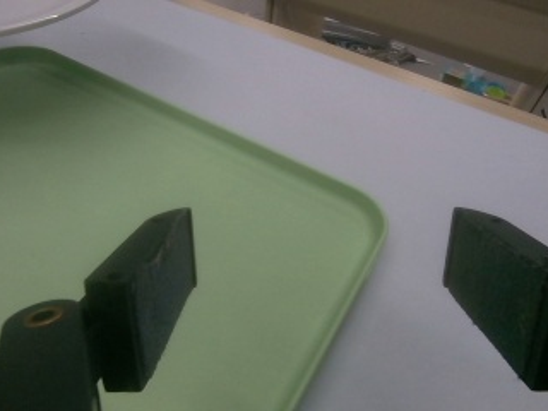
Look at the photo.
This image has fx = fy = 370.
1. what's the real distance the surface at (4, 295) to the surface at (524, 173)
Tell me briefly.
Somewhere around 39.0 cm.
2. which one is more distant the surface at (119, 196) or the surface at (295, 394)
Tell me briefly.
The surface at (119, 196), by depth.
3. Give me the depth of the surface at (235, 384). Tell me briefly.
Roughly 17.5 cm.
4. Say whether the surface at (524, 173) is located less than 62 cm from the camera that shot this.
Yes.
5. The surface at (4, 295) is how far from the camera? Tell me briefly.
19.4 cm.
